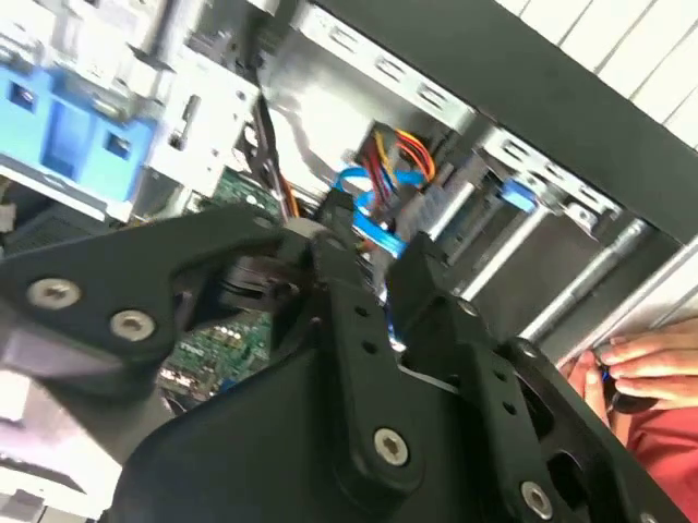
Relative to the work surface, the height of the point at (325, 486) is 33.3 cm.
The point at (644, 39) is 0.0 cm above the work surface.
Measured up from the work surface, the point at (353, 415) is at 32.5 cm.
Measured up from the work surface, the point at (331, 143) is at 0.0 cm.
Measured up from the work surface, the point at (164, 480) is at 33.8 cm.
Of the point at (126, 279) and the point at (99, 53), the point at (99, 53) is lower.
